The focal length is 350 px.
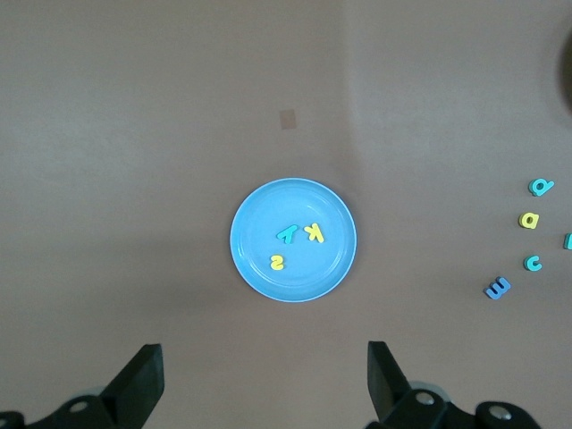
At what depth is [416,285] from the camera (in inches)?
22.54

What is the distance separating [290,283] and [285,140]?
0.230 meters

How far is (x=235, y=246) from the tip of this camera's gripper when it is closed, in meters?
0.392

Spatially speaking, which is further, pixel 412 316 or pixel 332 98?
pixel 412 316

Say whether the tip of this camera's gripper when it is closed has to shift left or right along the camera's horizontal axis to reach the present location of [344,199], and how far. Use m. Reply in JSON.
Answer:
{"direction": "right", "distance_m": 0.100}

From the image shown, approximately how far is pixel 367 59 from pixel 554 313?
0.519m

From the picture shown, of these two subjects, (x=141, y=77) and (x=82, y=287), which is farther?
(x=82, y=287)

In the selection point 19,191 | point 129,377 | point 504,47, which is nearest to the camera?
point 129,377

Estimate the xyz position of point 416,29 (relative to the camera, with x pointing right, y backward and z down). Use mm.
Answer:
(194, -524, -288)

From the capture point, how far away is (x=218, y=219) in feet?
1.851

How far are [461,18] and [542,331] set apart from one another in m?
0.525

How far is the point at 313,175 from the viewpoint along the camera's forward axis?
553mm

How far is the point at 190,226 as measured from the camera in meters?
0.566

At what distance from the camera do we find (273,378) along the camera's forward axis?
0.596 meters

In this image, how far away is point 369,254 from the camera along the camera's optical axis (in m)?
0.568

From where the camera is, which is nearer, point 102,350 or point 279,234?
point 279,234

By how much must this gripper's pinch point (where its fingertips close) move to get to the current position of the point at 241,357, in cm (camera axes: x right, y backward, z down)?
(-7.0, -42.8, 17.6)

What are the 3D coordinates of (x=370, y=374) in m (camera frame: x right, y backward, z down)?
(0.034, -0.143, 0.065)

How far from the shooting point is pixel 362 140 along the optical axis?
1.791 feet

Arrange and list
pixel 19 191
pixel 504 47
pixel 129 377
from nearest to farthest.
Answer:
pixel 129 377, pixel 504 47, pixel 19 191

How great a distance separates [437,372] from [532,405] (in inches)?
6.93

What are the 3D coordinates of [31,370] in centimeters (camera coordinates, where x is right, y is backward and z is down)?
(-45.0, -60.1, 26.6)

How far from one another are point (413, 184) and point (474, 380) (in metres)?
0.356

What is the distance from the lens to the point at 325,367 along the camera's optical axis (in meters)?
0.592

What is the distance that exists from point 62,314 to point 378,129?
24.12 inches

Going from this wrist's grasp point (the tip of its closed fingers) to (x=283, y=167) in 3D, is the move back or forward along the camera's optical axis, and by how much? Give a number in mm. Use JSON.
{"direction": "forward", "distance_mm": 388}

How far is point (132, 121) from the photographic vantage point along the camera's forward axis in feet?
1.796
